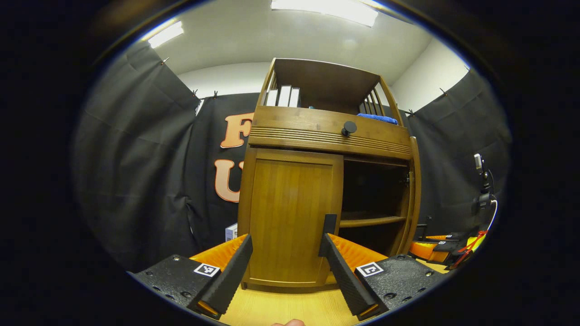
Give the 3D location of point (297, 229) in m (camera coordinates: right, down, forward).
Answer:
(0.023, 0.188, 0.343)

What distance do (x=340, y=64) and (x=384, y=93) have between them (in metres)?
0.276

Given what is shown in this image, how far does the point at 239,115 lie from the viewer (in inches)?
37.85

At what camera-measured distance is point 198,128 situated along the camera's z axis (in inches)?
36.64

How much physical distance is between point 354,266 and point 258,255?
34.9cm

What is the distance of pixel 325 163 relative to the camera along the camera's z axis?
1.229 ft

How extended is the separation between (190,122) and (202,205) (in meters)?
0.721

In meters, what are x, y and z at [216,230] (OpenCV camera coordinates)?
(-0.522, 0.534, 0.866)

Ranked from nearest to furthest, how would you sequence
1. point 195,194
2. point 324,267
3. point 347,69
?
point 324,267, point 347,69, point 195,194

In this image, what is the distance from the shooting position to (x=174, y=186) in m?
0.718

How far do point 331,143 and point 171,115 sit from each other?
1029 millimetres

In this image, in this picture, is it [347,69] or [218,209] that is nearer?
[347,69]

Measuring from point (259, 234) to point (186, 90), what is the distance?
3.991 ft

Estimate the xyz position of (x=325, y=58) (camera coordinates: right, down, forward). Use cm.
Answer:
(53.1, -175.7, 148.7)

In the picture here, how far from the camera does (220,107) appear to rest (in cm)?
99.8

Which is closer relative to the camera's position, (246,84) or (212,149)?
(212,149)

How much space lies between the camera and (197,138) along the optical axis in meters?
0.912

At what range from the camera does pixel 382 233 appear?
461 millimetres

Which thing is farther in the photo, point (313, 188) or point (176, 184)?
point (176, 184)

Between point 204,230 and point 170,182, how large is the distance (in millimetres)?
472

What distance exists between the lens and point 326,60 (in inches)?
60.31

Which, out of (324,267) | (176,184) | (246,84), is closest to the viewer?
(324,267)

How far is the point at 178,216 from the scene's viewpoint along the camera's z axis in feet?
2.276
